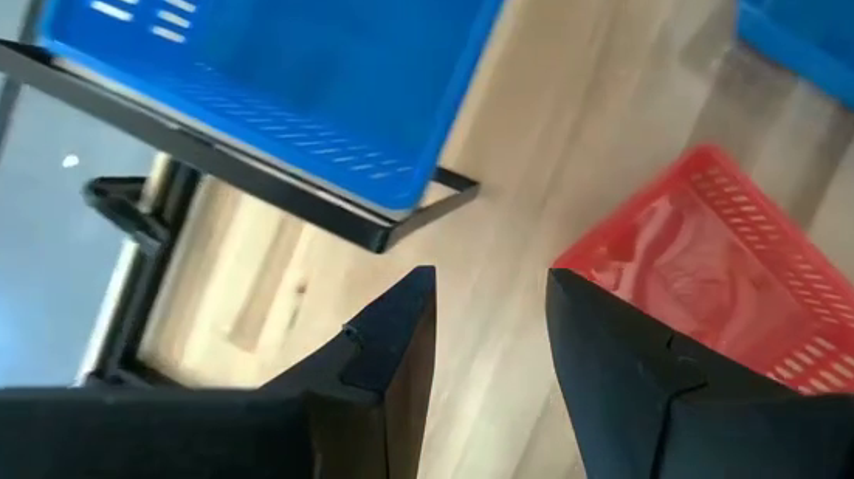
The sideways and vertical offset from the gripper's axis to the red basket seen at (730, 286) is 17 cm right and 11 cm down.
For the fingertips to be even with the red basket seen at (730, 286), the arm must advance 19 cm.
